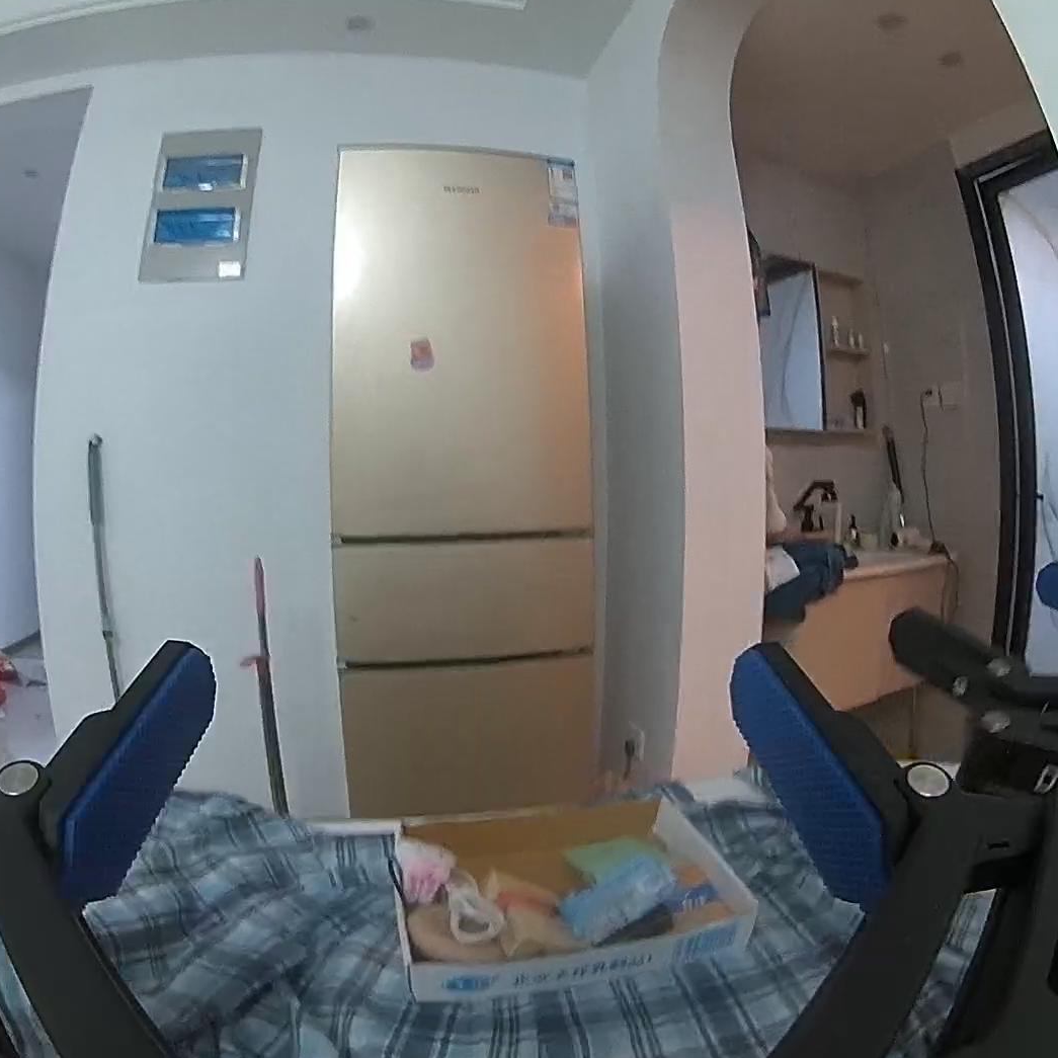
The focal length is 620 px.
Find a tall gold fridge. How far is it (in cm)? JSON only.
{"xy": [461, 331], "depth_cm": 120.5}
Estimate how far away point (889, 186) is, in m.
1.871
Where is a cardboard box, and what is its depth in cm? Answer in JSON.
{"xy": [516, 843], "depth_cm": 46.8}
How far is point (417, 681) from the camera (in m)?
1.160
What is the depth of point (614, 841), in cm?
46.9
